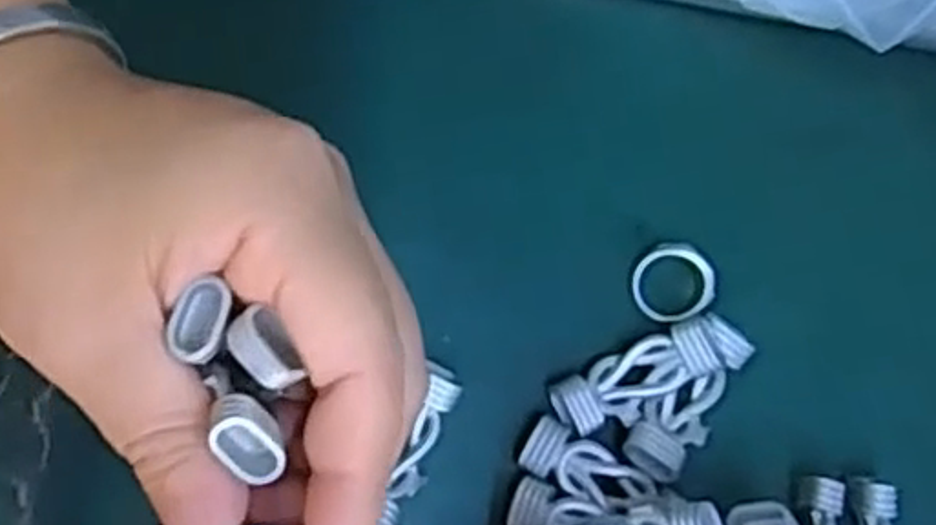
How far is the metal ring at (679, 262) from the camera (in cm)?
29.4
